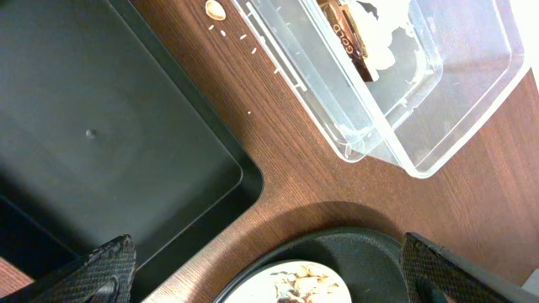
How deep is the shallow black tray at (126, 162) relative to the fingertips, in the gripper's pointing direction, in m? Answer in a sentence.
Counting only the direction the gripper points, the shallow black tray at (126, 162) is ahead of the jaw tips by 0.148 metres.

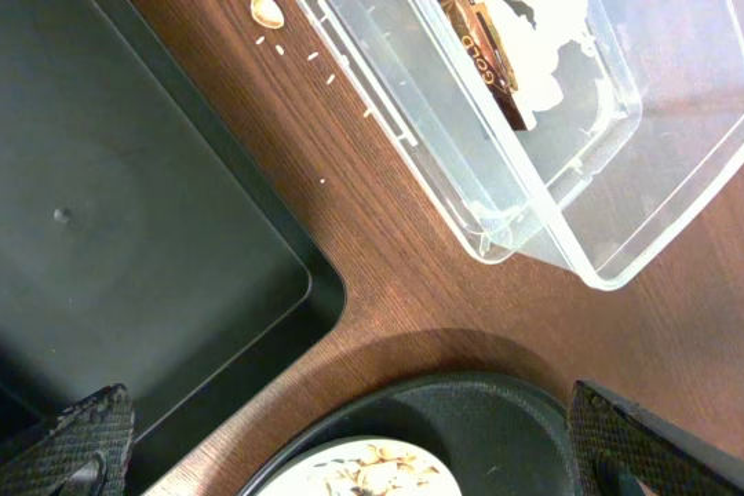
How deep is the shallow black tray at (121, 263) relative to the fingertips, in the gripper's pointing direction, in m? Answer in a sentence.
Counting only the direction the gripper points, the shallow black tray at (121, 263) is ahead of the jaw tips by 0.148 metres.

